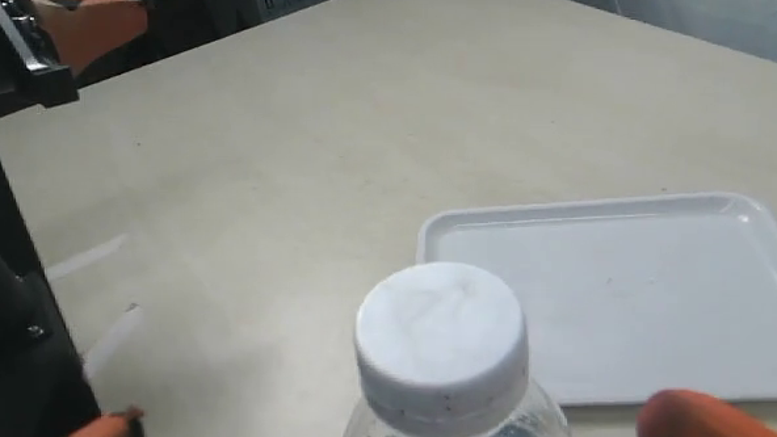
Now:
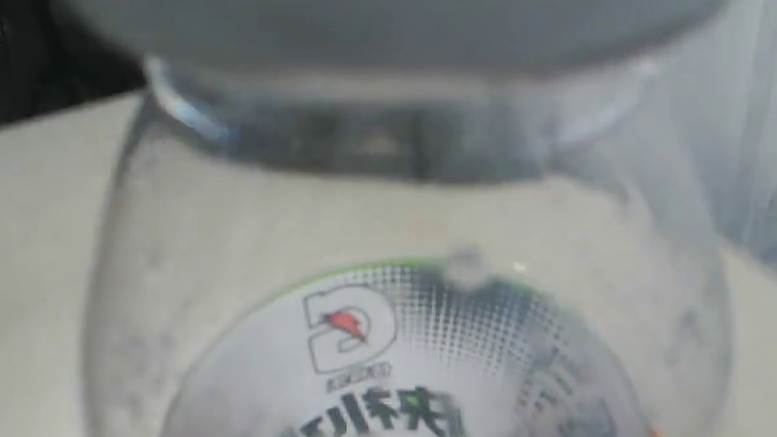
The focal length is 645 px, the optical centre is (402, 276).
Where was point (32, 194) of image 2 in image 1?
[166, 92]
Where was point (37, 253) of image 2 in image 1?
[186, 131]
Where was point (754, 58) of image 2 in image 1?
out of view
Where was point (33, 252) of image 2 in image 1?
[183, 131]
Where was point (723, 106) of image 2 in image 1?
out of view
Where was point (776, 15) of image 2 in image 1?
out of view
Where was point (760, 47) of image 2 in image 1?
out of view
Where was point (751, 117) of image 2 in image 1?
out of view
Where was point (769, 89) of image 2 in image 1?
out of view
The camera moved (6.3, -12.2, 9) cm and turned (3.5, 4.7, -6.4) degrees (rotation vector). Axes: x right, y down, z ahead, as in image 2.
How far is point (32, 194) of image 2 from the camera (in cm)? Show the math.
Same point in image 1: (166, 92)
Lens distortion: small
Corrected for the turn = (166, 92) rotated by (-3.5, -4.7, 6.4) degrees = (129, 100)
Disparity in x = 129 - 32 = 97 px
Pixels from centre = 129 - 402 = -273 px
Depth = (focal length * move right - pixels from centre * move ahead) / disparity = (645 * 6.3 - (-273) * 9) / 97 = (4063.5 - (-2457)) / 97 = 6520.5 / 97 = 67.2 cm
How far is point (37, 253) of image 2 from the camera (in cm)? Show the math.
Same point in image 1: (186, 131)
Lens distortion: small
Corrected for the turn = (186, 131) rotated by (-3.5, -4.7, 6.4) degrees = (145, 142)
Disparity in y = 142 - 253 = -111 px
Pixels from centre = 142 - 276 = -134 px
Depth = (focal length * move down - pixels from centre * move ahead) / disparity = (645 * (-12.2) - (-134) * 9) / (-111) = (-7869 - (-1206)) / (-111) = -6663 / (-111) = 60.0 cm
